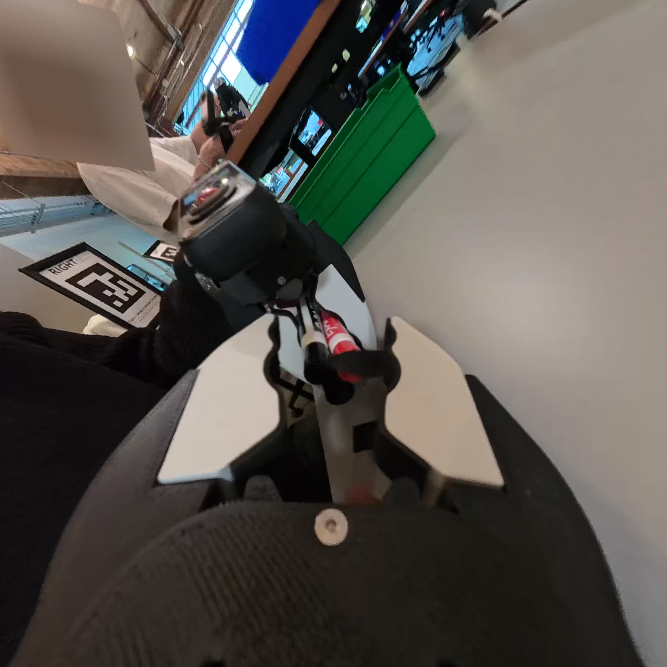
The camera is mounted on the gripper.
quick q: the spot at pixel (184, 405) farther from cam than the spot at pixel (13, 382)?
No
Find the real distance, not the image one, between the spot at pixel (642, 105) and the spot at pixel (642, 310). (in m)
0.154 metres
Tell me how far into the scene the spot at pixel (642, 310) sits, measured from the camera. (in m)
0.121 metres
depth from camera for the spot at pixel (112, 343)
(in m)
0.350 metres
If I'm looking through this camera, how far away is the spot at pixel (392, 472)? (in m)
0.075 metres
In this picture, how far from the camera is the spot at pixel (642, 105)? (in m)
0.174 metres
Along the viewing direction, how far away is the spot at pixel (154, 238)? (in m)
4.724 metres
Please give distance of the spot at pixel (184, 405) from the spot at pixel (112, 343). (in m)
0.358 metres
